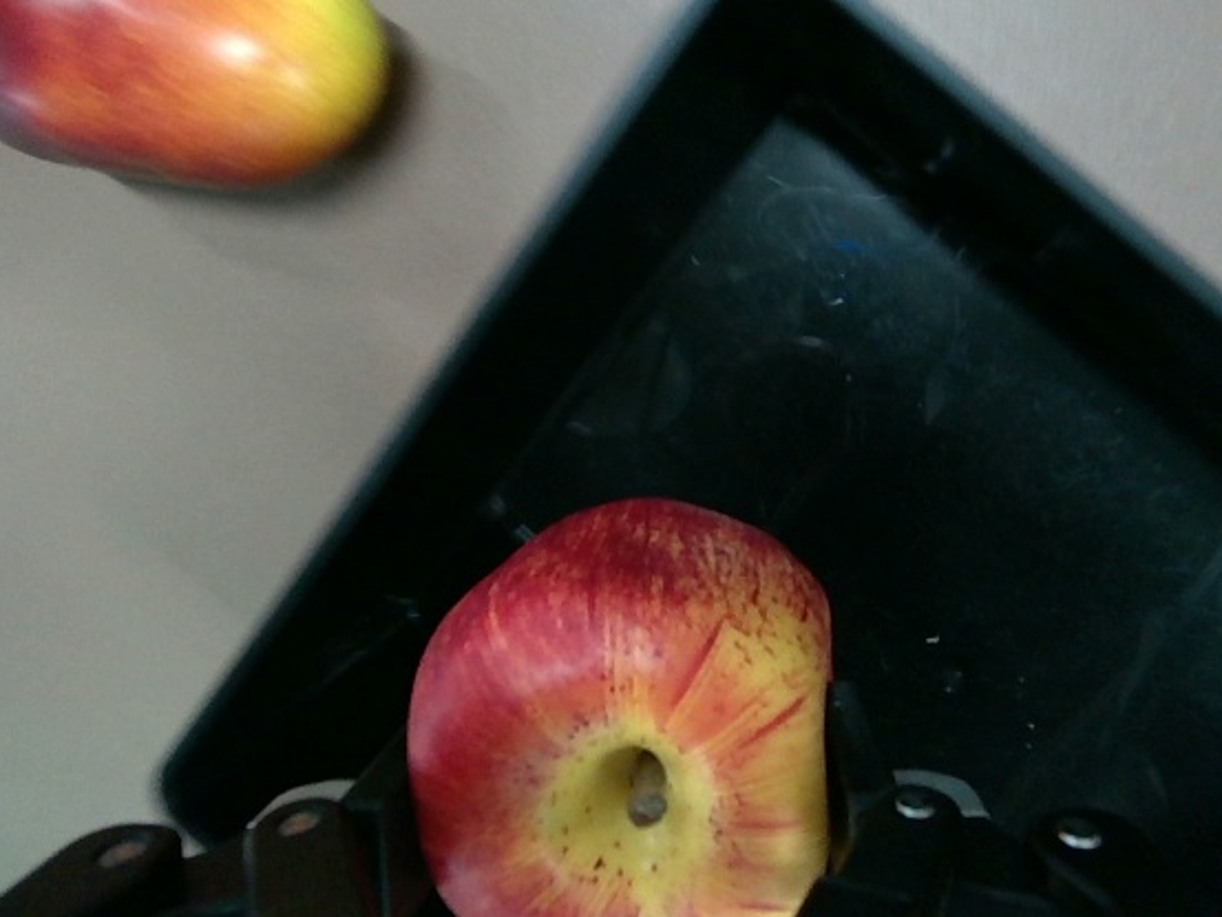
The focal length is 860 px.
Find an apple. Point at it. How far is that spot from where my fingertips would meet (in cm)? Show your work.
Where the fingertips would meet: pixel (647, 722), depth ≈ 16.4 cm
Apple: pixel (617, 708), depth ≈ 11.9 cm
Ahead = object depth − fingertip depth = 11.9 − 16.4 = -4.5 cm
Right of the fingertips ≈ -0.1 cm
Down from the fingertips ≈ -1.9 cm
Distance = √(ahead² + right² + down²) = √((-4.5)² + (-0.1)² + (-1.9)²) = 4.9 cm
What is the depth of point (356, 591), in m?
0.23
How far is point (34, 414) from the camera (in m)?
0.31
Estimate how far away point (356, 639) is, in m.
0.26
